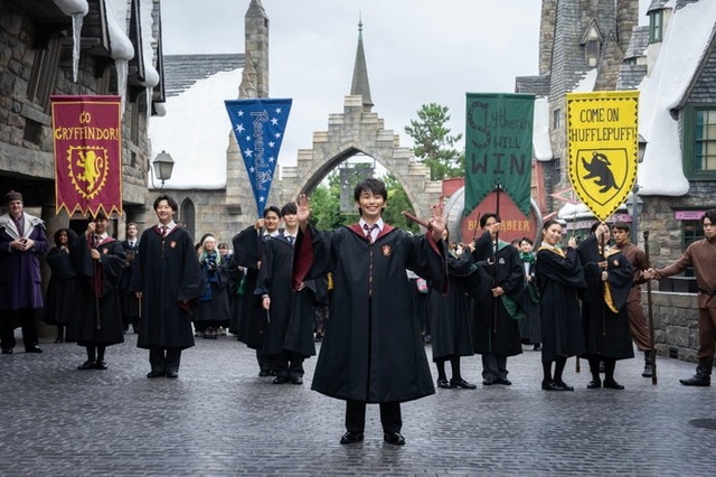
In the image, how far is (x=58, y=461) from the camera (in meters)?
6.74

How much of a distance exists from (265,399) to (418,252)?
3.00m

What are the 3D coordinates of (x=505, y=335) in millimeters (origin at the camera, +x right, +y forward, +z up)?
(1609, 11852, -1058)

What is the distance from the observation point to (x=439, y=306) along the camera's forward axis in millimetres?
11727

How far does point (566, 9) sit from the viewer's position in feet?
178

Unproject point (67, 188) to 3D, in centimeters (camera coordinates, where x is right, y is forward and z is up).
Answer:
(-377, 1406, 65)

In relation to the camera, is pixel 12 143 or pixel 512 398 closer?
pixel 512 398

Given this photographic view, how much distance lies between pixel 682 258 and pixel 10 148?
30.3 ft

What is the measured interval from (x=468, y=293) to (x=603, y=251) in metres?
1.55

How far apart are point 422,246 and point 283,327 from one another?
4282mm

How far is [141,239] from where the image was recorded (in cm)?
1199

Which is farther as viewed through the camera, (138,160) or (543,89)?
(543,89)

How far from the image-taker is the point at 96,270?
12914 mm

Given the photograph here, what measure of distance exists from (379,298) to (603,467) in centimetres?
189

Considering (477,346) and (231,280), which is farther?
(231,280)

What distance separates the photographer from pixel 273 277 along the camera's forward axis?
39.2ft

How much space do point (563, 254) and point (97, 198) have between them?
6178mm

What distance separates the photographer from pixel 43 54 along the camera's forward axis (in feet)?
57.3

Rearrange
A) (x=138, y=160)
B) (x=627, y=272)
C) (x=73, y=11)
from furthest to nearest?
(x=138, y=160) > (x=73, y=11) > (x=627, y=272)

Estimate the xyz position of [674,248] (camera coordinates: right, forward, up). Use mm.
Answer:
(8066, 27656, -243)

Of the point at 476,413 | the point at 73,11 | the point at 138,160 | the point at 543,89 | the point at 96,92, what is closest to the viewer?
the point at 476,413

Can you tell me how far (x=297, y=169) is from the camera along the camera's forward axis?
167 feet

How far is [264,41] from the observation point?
138 ft
